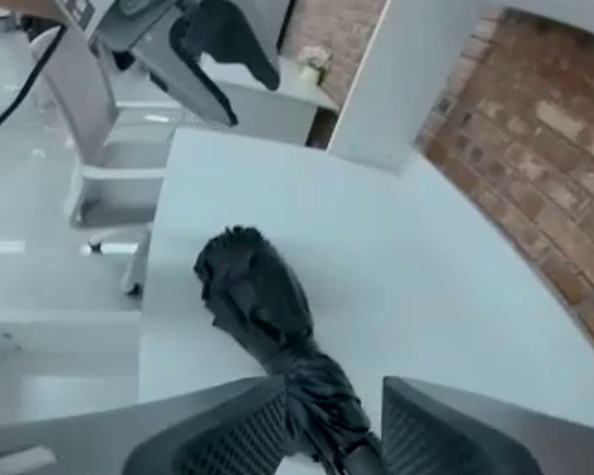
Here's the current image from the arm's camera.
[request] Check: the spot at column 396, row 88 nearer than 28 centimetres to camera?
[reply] No
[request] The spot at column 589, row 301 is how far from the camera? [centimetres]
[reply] 35.7 centimetres
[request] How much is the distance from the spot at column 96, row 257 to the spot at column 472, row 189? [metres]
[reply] 1.546 metres
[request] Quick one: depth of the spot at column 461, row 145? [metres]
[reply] 0.669 metres
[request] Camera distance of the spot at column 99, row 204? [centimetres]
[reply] 87.2 centimetres
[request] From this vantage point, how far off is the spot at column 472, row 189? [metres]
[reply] 0.638 metres
